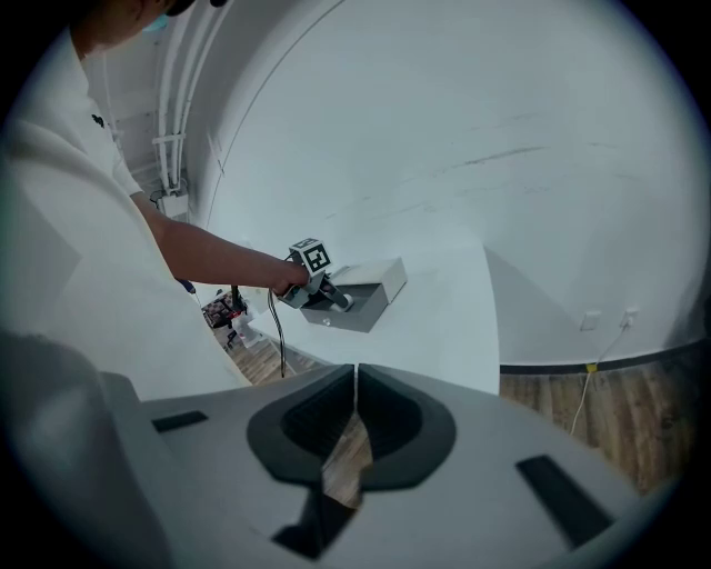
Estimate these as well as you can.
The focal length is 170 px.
Estimate the true distance between point 287,262 and point 417,310. Answer: roughly 30.2 cm
How far away from the viewer does point 482,182 sit? Answer: roughly 43.8 cm
Quick one: depth of point 287,262? Answer: roughly 35.2 cm
Depth of point 299,231 from the viewer? Answer: roughly 104.0 cm
I want to know how far point 299,231 is from point 323,246. Answer: roughly 77.4 cm
